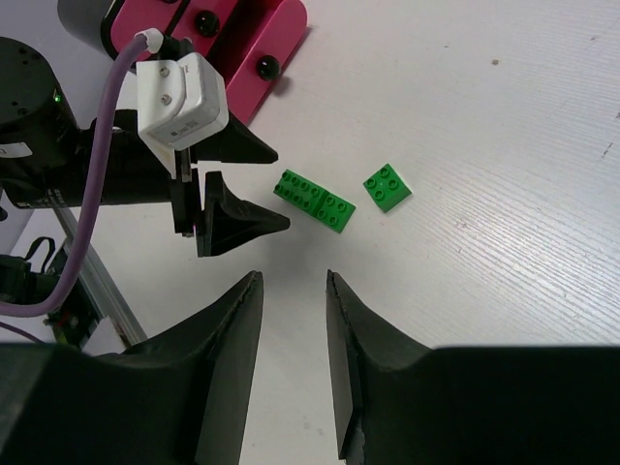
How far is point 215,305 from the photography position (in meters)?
0.107

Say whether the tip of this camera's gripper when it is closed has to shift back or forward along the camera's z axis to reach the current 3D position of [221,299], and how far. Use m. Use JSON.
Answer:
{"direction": "back", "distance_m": 0.038}

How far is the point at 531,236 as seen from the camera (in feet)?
0.965

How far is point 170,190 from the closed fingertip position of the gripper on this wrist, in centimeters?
15.9

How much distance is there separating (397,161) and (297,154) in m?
0.128

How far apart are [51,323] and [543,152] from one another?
753 millimetres

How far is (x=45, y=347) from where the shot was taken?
0.111ft

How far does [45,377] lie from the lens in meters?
0.033

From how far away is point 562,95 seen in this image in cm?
30.8

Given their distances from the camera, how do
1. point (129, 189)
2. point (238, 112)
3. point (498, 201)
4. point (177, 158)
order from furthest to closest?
point (238, 112), point (498, 201), point (129, 189), point (177, 158)

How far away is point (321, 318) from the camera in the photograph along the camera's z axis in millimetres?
377

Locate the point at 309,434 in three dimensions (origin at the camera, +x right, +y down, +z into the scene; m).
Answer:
(-0.001, 0.183, 0.351)

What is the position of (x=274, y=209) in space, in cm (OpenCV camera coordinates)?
(-4.2, -3.4, 44.9)

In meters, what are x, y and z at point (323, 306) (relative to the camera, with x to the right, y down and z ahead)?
(0.013, 0.068, 0.379)

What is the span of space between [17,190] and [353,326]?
268 mm

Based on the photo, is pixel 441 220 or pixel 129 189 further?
pixel 441 220

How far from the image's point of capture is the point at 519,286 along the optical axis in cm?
29.0

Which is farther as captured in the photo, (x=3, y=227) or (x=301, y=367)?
(x=3, y=227)

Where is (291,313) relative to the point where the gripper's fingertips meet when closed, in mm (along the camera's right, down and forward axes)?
(-14, 62, 249)

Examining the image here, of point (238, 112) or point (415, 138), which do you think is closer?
point (415, 138)

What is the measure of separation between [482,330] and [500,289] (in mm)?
35

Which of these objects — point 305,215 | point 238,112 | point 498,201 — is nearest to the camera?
point 498,201

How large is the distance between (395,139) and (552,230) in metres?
0.166

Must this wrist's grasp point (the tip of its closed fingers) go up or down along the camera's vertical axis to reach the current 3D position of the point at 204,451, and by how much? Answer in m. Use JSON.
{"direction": "down", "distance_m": 0.026}

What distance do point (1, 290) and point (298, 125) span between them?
49.2cm

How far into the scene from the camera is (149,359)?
0.212 ft

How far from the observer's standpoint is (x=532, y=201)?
300 mm
